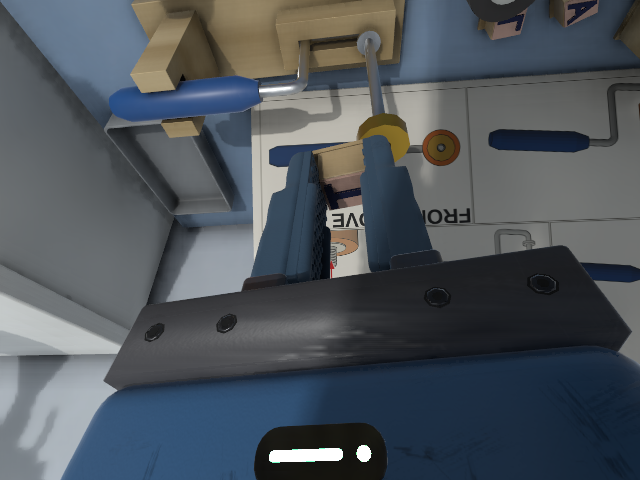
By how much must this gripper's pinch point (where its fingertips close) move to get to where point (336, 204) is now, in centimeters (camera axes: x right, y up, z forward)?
(-0.3, -1.5, 0.3)

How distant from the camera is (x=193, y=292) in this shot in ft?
1.532

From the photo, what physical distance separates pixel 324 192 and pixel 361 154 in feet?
0.079

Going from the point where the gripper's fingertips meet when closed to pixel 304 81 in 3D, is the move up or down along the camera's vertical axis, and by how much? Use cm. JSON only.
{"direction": "up", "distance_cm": 7.9}

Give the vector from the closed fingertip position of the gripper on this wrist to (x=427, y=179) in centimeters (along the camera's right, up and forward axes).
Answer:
(9.1, 2.6, 15.7)

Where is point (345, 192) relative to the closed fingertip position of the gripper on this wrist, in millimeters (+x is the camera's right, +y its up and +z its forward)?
(1, -10, -3)

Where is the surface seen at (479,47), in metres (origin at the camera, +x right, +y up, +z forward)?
(0.143, 0.172, 0.288)

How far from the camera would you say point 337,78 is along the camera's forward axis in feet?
1.030

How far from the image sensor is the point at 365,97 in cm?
31.5

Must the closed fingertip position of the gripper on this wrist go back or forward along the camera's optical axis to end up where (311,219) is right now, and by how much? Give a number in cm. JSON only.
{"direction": "back", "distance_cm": 4.2}

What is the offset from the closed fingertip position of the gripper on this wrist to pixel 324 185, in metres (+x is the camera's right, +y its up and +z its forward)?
(-0.009, -0.008, -0.006)

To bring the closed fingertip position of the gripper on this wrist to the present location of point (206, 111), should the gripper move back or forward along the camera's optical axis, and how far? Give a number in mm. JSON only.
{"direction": "forward", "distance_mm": 81}

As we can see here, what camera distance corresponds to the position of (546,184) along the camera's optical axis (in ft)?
0.978

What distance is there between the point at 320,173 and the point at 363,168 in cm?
2.0

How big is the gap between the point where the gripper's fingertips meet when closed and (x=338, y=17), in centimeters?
16.2

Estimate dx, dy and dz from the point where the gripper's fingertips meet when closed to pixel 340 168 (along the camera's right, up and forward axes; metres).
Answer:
(-0.002, 0.000, -0.005)

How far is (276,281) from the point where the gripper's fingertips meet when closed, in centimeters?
8.0

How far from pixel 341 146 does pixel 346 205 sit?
1.11 inches

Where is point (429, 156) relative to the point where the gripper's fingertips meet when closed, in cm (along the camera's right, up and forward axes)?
(9.4, 4.8, 15.8)

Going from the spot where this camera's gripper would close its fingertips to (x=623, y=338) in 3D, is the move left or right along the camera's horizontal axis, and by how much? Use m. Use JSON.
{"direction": "right", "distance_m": 0.035}
